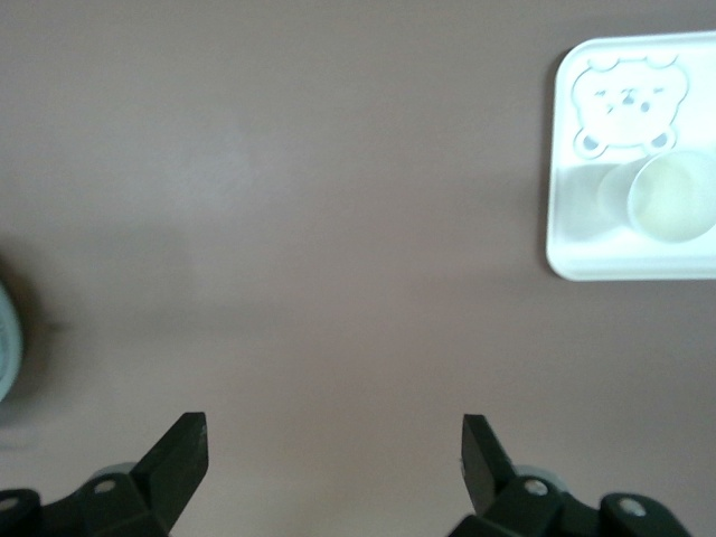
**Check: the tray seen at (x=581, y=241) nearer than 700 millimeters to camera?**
yes

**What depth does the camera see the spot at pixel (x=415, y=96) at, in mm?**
419 millimeters

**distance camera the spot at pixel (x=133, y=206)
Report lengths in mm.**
471 millimeters

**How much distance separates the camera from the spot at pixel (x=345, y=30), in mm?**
413 millimeters

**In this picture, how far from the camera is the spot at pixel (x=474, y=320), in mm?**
461 millimeters

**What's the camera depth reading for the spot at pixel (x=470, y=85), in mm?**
412 millimeters

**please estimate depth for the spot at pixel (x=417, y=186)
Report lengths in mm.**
437 millimeters

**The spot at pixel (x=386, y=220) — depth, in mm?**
448 millimeters

